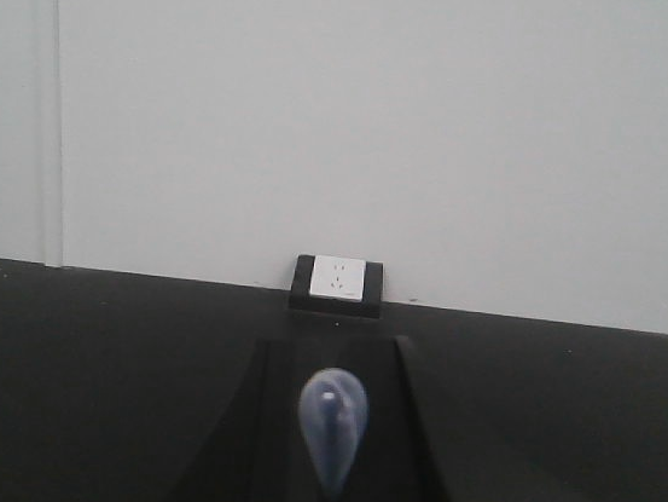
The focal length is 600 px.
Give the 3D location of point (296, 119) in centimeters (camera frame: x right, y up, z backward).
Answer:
(-6.1, 21.4, -95.9)

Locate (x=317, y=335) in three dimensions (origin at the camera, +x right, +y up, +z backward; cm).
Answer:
(-2.4, -12.0, -84.9)

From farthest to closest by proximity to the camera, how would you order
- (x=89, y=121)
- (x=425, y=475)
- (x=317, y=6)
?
(x=89, y=121) > (x=317, y=6) > (x=425, y=475)

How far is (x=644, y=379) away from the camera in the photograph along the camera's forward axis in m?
0.816

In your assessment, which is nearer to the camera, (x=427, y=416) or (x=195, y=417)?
(x=427, y=416)

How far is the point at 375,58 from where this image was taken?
92.5 centimetres

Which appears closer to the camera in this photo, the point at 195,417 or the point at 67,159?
the point at 195,417

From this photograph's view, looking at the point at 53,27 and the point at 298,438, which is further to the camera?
the point at 53,27

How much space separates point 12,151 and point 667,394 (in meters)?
1.061

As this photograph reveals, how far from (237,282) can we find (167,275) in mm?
125

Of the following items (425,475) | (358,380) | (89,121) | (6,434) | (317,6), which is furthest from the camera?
(89,121)

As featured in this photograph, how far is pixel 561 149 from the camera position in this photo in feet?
3.076

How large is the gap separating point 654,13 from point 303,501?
3.294 feet

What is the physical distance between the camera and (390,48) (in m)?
0.920

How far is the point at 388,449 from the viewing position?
0.095m

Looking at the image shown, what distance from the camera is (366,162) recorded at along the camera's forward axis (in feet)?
3.175

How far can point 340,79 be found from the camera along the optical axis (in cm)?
93.8

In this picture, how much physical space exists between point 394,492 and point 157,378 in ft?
2.139

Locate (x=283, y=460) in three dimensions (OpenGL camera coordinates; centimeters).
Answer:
(-0.7, -3.1, -8.9)

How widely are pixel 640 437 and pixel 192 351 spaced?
0.531 metres

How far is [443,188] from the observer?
96.8 centimetres

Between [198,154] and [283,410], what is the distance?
3.057 ft

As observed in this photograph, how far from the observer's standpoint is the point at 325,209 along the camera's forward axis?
995 millimetres
